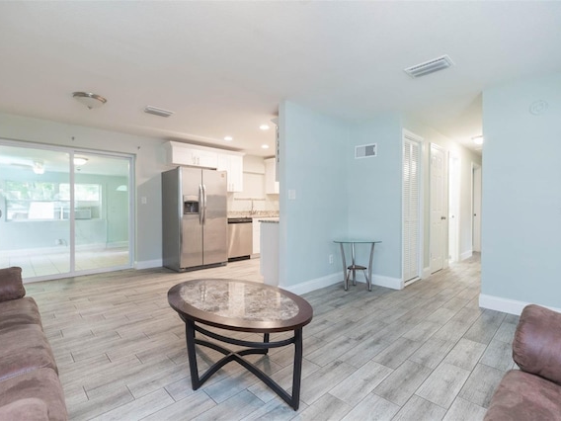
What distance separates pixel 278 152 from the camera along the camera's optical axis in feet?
12.4

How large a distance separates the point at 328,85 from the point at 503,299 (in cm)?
299

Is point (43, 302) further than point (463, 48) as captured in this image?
Yes

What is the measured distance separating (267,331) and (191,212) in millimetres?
4008

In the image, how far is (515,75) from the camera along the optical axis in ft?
9.22

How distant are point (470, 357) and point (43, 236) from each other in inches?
226

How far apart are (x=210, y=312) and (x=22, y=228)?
4410mm

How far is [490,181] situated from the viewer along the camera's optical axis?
313cm

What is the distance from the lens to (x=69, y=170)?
465 cm

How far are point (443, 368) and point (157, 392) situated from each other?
1.95 meters

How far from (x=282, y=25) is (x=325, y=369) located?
2.46 meters

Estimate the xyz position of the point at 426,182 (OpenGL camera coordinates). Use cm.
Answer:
(233, 45, -457)

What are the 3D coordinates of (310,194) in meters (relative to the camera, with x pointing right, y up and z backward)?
(0.41, 0.22, -3.89)

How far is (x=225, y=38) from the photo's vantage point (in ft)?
7.20

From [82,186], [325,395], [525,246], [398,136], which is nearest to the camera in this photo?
[325,395]

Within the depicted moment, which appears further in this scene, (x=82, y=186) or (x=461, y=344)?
(x=82, y=186)

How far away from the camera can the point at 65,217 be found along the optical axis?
15.3 ft

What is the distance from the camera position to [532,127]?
9.47ft

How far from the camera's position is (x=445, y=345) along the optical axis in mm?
2376

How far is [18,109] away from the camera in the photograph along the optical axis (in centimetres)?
380

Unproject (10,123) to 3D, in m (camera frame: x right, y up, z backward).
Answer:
(-3.84, 1.24, -4.04)

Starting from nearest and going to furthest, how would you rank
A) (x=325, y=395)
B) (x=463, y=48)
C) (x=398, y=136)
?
1. (x=325, y=395)
2. (x=463, y=48)
3. (x=398, y=136)

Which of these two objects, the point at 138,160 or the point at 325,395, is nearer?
the point at 325,395
